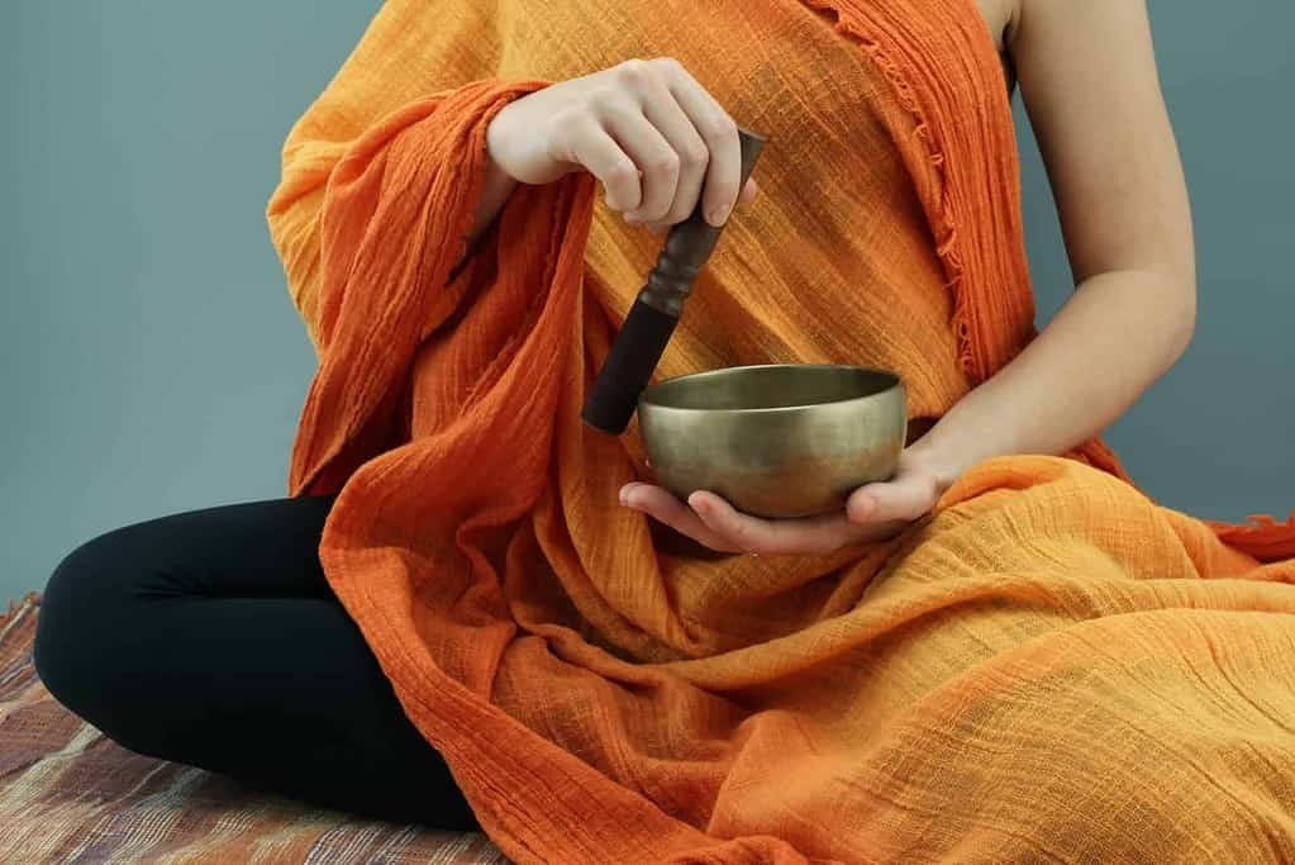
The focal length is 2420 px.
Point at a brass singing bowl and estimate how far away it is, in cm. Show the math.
Position in the image: (776, 435)
Edge pixels: (641, 437), (905, 431)
Size in the image = sqrt((905 - 641)^2 + (437 - 431)^2) = 264 px
True size ≈ 14.4 cm
Distance = focal length * true size / size in the image = 2420 * 14.4 / 264 = 132.0 cm
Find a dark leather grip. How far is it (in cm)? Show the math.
Position in the image: (656, 312)
Edge pixels: (596, 426), (751, 133)
Size in the image = sqrt((751 - 596)^2 + (426 - 133)^2) = 331 px
True size ≈ 18.1 cm
Distance = focal length * true size / size in the image = 2420 * 18.1 / 331 = 132.3 cm
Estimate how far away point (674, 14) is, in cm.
150.2
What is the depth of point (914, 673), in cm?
133.7
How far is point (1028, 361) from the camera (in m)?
1.53
